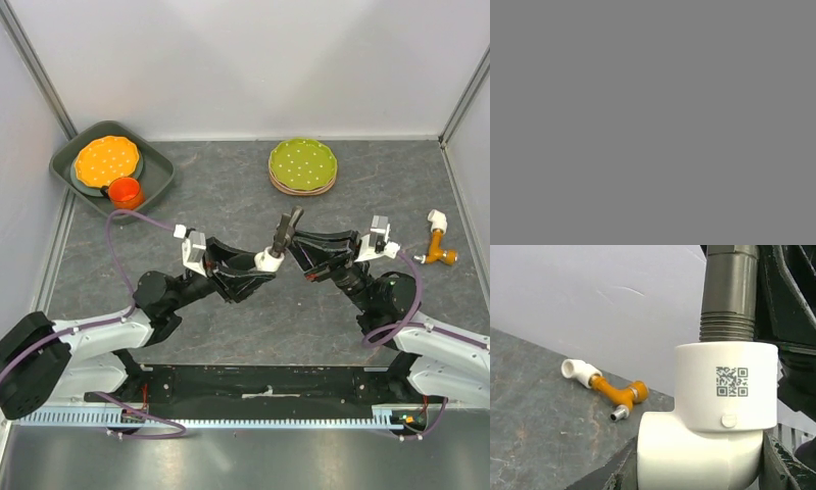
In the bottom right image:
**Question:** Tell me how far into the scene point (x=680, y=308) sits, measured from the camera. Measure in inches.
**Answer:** Roughly 29.1 in.

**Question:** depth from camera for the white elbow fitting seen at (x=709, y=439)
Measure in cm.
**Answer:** Roughly 12.0 cm.

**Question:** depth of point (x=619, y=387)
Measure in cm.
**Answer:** Roughly 73.5 cm.

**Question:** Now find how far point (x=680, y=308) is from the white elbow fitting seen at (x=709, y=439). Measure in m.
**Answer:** Roughly 0.636 m.

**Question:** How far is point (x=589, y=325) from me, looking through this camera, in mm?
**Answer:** Roughly 812 mm.

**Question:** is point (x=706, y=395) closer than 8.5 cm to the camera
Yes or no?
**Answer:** No.

